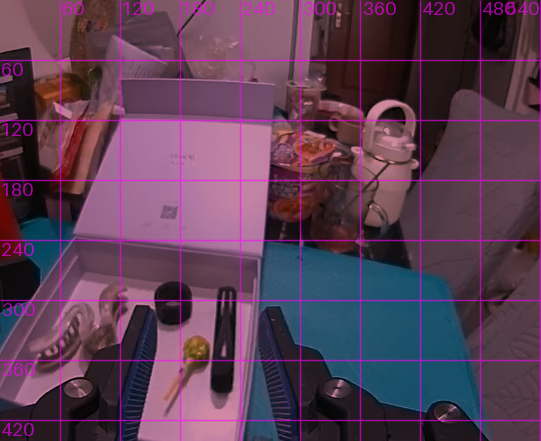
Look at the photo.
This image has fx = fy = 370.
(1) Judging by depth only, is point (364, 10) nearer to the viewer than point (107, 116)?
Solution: no
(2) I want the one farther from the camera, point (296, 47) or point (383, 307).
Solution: point (296, 47)
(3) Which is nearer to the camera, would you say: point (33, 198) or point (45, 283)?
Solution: point (45, 283)
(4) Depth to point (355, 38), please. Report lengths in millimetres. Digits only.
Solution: 3444
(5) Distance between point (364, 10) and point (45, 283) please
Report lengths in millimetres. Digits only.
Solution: 3841
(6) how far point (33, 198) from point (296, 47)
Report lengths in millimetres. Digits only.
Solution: 798
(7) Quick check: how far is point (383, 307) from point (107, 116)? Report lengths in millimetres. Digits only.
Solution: 458
